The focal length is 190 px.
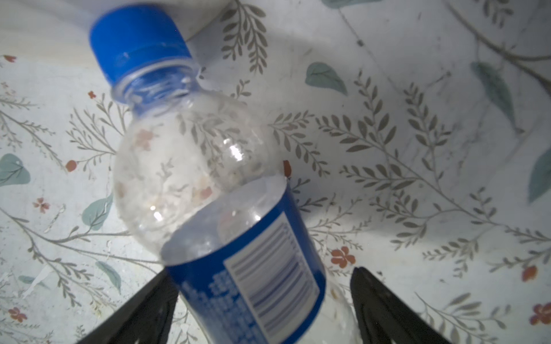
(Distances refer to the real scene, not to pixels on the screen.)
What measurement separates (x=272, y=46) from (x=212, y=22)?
0.103 ft

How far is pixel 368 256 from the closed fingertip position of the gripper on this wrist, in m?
0.068

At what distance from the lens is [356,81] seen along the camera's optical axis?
97 millimetres

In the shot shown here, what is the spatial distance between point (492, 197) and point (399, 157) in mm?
56

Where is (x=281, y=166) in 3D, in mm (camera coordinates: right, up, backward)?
(8, 0, -108)

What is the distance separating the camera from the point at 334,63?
95mm

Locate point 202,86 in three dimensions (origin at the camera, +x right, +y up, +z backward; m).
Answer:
(-0.034, 0.040, -0.102)

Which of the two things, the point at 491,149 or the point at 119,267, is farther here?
the point at 119,267

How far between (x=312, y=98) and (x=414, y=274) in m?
0.119

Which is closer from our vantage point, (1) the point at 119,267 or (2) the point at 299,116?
(2) the point at 299,116

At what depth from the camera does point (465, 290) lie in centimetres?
11.9

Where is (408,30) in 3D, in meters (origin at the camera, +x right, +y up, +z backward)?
(0.067, 0.060, -0.090)

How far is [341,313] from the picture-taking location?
0.130 metres

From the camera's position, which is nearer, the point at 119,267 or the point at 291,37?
the point at 291,37

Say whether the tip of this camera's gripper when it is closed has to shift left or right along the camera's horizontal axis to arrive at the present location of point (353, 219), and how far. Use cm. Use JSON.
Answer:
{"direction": "right", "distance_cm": 5.3}

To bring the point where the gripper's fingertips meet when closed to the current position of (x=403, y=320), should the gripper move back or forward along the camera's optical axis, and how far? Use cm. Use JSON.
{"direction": "back", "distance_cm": 3.2}

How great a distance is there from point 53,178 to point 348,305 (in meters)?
0.205

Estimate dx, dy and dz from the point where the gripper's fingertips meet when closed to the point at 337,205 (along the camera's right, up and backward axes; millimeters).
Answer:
(42, 30, -18)

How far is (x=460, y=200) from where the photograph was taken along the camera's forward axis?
106 mm

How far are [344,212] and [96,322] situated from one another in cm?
20.0

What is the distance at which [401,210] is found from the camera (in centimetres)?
11.0

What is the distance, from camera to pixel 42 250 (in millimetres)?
136

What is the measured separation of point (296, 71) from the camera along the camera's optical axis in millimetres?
98

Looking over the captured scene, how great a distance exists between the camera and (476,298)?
0.120m
